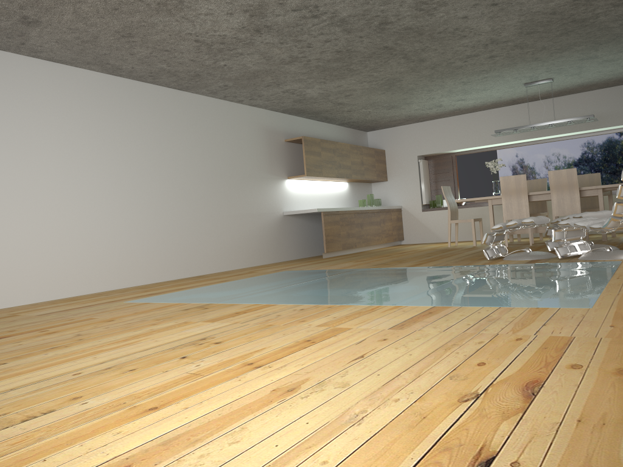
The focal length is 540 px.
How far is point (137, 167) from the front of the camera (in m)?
6.41

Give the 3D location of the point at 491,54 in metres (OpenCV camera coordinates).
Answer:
(2.20, -2.00, 6.61)

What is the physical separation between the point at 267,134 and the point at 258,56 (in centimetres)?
267

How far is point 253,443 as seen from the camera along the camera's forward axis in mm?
1331

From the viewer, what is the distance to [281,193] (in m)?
8.79

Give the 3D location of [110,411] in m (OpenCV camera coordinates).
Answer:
(-0.62, 0.60, 1.67)

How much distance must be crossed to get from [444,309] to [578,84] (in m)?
7.19

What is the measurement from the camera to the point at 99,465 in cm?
128

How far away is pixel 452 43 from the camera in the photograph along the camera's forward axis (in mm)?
6070

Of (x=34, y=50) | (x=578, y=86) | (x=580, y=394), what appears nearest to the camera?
(x=580, y=394)

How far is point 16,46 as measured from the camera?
5.10 metres

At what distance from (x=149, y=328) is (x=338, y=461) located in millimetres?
2244

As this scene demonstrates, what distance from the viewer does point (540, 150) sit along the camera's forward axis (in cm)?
1009

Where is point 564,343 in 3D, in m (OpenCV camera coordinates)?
(0.96, 0.48, 2.06)

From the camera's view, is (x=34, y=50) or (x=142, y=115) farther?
(x=142, y=115)

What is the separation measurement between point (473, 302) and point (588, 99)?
760cm

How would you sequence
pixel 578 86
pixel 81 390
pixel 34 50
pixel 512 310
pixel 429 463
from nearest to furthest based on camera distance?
pixel 429 463 < pixel 81 390 < pixel 512 310 < pixel 34 50 < pixel 578 86

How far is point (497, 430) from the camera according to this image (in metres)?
1.29

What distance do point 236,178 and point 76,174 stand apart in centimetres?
257

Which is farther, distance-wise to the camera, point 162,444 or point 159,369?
point 159,369

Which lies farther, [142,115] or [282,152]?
[282,152]

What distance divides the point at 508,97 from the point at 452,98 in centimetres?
105

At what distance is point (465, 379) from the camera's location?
171cm
